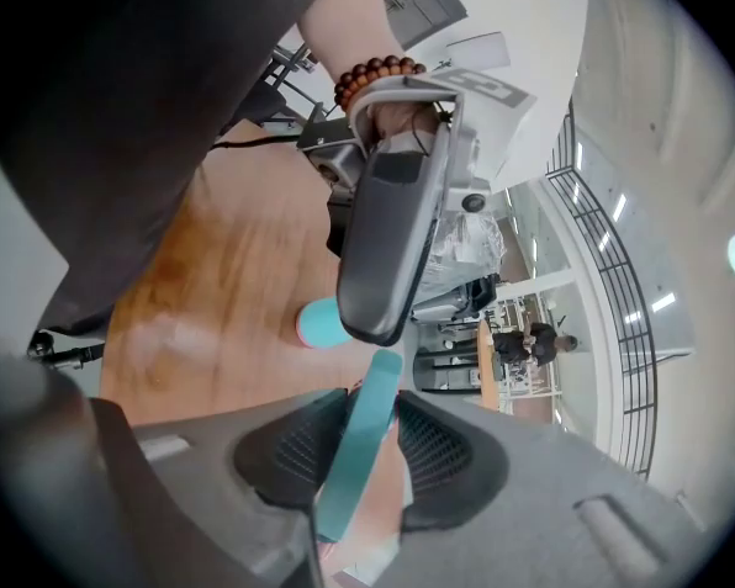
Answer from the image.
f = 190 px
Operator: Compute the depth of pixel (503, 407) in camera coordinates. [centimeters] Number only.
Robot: 367.9
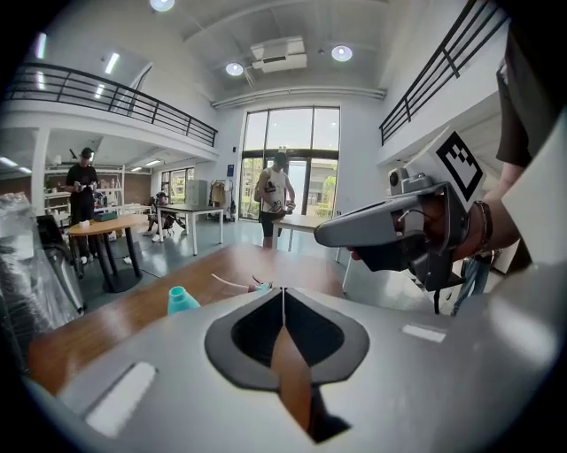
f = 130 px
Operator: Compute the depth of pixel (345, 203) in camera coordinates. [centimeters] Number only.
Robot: 369.0
